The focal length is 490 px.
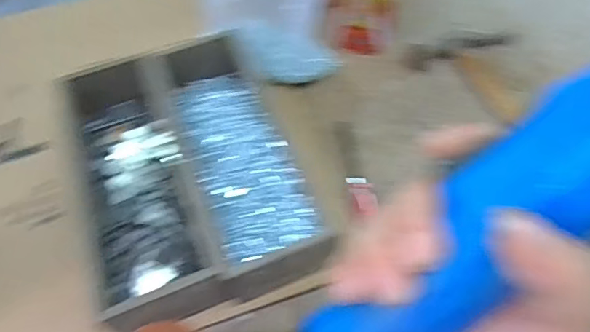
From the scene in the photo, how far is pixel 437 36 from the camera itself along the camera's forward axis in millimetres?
625

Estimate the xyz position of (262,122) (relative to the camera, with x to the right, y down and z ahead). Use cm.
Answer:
(-3.4, -4.5, 51.3)

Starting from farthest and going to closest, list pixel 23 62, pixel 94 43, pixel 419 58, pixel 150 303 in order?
pixel 94 43
pixel 23 62
pixel 419 58
pixel 150 303

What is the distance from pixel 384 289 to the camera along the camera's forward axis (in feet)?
0.554

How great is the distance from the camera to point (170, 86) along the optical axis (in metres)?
0.534

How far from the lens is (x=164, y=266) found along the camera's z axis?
43.5 cm

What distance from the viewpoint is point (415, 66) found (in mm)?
603

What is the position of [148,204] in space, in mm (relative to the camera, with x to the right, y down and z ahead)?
(-139, 36, 468)

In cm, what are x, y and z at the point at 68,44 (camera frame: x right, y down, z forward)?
(-32.4, -17.3, 70.8)

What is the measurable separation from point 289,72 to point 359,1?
0.112 meters

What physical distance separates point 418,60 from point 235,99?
23.4 centimetres

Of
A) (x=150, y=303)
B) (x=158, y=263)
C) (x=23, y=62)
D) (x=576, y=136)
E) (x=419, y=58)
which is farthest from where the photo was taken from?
(x=23, y=62)

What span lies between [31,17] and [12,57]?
0.199 ft

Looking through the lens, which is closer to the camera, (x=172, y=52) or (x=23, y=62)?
(x=172, y=52)

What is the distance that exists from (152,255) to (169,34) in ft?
1.585

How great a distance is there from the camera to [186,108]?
0.534 meters

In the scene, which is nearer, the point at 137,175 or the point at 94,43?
the point at 137,175

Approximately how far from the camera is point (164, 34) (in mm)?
810

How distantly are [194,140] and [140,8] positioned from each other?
0.376 m

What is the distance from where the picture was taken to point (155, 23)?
2.597 ft

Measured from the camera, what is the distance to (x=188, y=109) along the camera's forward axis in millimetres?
533

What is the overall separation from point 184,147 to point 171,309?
0.550 ft
